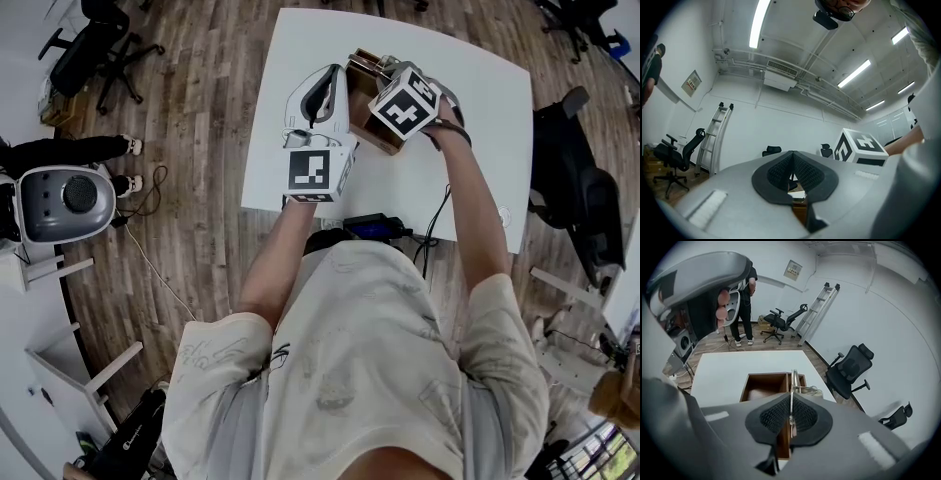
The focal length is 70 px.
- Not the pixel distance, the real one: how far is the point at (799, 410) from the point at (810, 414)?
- They're about 2.5 centimetres apart.
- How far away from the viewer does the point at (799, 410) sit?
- Its depth is about 8.1 centimetres.
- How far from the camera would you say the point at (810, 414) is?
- 6.1 centimetres, roughly.
